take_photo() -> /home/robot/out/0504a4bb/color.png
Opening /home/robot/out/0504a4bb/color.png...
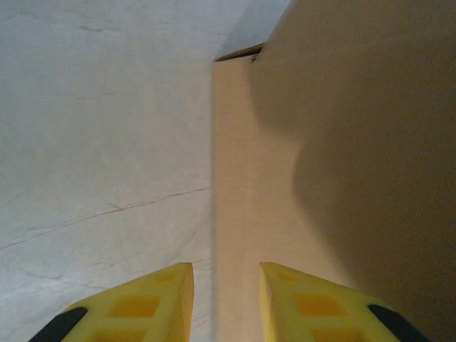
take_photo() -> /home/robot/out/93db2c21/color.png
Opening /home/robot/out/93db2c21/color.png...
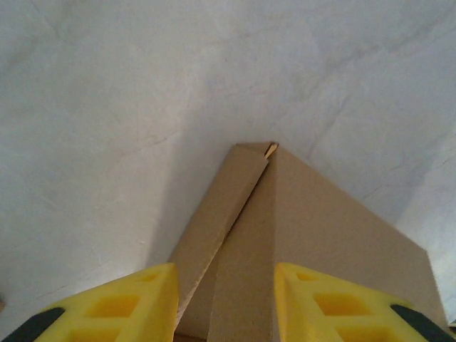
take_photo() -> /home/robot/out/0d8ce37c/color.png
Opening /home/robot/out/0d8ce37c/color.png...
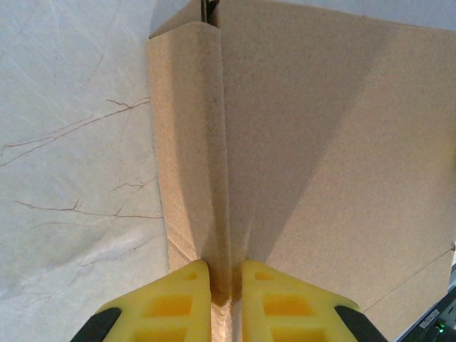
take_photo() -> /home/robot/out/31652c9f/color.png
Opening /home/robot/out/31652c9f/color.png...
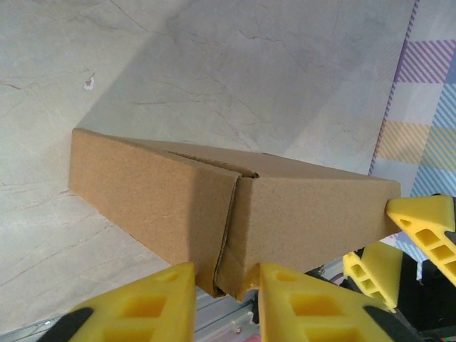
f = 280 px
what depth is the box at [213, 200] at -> ~9.2 centimeters.
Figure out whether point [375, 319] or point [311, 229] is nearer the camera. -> Point [375, 319].
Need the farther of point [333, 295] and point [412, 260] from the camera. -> Point [412, 260].
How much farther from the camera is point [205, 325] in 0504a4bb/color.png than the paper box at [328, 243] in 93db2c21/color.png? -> 3.9 centimeters.
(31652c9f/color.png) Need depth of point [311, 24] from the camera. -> ~32.3 centimeters.
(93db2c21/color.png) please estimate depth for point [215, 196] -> ~17.7 centimeters.
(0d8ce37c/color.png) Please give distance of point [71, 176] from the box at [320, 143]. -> ~8.7 centimeters.
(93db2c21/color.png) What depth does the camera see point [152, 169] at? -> ~16.8 centimeters.
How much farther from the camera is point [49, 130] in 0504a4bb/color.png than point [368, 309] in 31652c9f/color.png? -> 4.9 centimeters.
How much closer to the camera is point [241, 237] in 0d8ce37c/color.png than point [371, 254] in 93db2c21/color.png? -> 9.5 centimeters.
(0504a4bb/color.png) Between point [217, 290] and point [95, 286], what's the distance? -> ~8.8 centimeters.
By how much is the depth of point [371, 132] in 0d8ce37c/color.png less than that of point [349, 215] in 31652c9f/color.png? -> 2.5 centimeters.
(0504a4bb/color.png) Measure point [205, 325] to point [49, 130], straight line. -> ~16.4 centimeters.
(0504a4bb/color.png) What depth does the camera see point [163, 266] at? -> ~16.2 centimeters.
